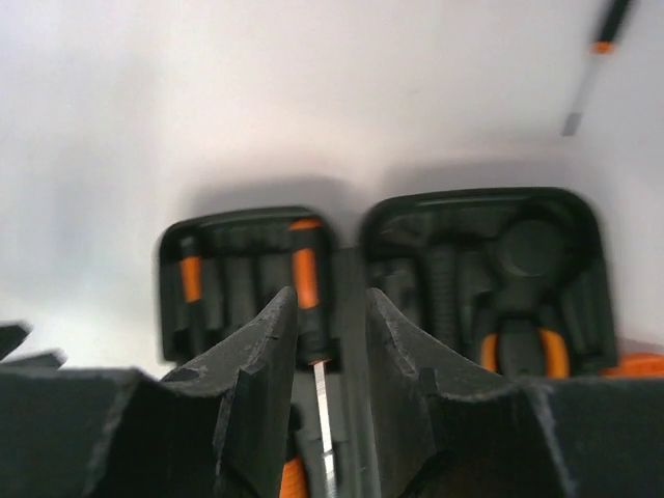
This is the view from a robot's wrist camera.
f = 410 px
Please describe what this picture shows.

The picture shows the dark jaws of a gripper above an open black case holding black and orange tools, with a screwdriver lying apart from it on a pale surface.

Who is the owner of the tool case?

The photo cannot tell.

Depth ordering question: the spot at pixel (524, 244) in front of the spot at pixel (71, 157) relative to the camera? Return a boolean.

true

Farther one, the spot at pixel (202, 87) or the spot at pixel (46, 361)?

The spot at pixel (202, 87), I'd say.

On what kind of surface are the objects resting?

A plain, whitish surface.

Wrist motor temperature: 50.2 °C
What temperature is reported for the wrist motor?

The reported wrist motor temperature is 50.2 °C.

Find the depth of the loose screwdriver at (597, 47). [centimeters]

The depth is 24.1 cm.

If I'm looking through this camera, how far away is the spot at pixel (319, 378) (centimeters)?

Roughly 28.0 cm from the viewpoint.

